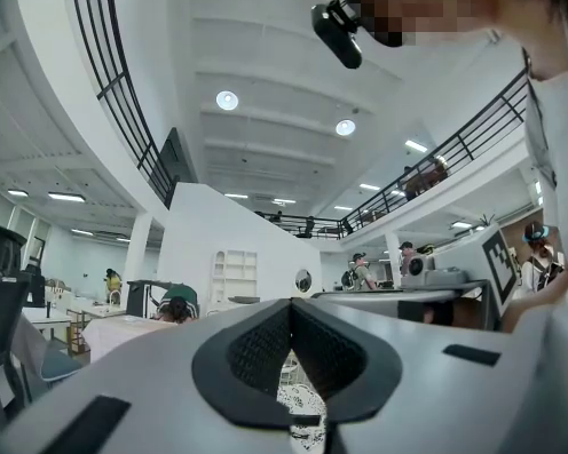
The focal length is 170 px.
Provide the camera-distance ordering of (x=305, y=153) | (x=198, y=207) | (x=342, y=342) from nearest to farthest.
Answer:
1. (x=342, y=342)
2. (x=198, y=207)
3. (x=305, y=153)

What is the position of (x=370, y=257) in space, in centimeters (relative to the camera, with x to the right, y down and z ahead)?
(306.5, 112.5, 570.8)

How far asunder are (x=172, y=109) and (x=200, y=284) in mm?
3786

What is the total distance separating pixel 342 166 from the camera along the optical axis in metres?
5.442

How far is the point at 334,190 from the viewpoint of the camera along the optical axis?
645.6cm

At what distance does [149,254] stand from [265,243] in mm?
3225

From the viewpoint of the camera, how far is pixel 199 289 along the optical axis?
3.077m

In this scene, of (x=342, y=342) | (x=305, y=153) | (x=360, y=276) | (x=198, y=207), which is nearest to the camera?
(x=342, y=342)

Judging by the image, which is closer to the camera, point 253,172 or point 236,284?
point 236,284

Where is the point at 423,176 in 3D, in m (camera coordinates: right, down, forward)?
(3.544, -1.262, 3.557)

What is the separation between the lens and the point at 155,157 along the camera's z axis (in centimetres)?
288.7

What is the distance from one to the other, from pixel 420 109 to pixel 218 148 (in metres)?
5.856

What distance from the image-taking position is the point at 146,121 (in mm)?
2263

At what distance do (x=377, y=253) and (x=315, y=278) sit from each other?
295.5cm

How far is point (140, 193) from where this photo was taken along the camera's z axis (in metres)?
2.333

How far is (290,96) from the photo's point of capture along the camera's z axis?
11.401 feet

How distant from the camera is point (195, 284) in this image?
3.094 metres

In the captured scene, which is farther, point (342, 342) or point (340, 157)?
point (340, 157)

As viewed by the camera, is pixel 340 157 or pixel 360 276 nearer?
pixel 360 276

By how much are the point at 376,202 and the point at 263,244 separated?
12.431 feet

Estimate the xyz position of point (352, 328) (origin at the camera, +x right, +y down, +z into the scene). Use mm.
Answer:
(31, 47, 69)

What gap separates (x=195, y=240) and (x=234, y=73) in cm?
373.1

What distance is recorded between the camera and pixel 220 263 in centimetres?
339.2
